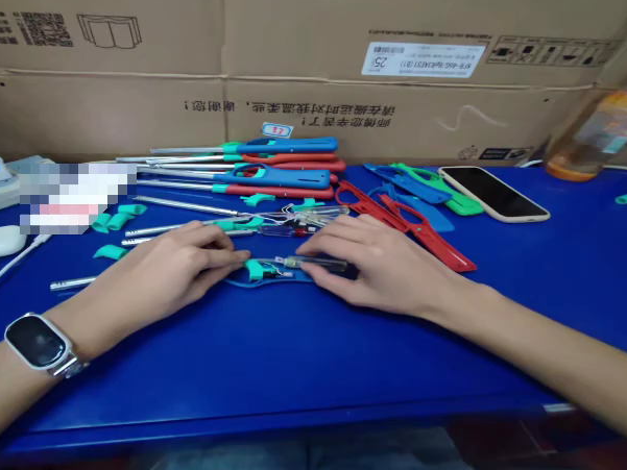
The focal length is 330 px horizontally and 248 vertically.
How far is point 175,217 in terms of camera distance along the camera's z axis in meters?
0.373

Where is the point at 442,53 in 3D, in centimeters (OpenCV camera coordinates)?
(15.6, -28.9, 37.6)

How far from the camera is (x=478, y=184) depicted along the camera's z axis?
551 mm

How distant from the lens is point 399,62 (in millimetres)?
377

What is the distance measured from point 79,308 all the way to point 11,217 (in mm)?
229

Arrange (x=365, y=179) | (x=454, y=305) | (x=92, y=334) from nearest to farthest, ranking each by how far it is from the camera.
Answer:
(x=92, y=334) → (x=454, y=305) → (x=365, y=179)

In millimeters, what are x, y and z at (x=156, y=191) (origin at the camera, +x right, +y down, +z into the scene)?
(-210, -76, 421)

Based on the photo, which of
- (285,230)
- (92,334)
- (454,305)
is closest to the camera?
(92,334)

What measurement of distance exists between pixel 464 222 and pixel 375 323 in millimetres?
222

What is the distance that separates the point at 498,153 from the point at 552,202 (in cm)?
12.6

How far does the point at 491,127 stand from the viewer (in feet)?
1.661

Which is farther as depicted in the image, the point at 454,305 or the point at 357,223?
the point at 357,223

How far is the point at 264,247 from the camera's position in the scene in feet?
1.171

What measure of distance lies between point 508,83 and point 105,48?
0.502 meters

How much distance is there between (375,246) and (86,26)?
16.13 inches

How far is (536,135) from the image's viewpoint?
54.2 centimetres

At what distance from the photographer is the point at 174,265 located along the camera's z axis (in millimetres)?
243

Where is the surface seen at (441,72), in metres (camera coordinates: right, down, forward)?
(0.161, -0.271, 0.399)

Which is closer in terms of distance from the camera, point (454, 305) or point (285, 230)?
point (454, 305)

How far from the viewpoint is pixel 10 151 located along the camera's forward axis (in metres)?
0.405

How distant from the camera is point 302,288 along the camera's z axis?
0.321m

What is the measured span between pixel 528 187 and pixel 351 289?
0.440 metres
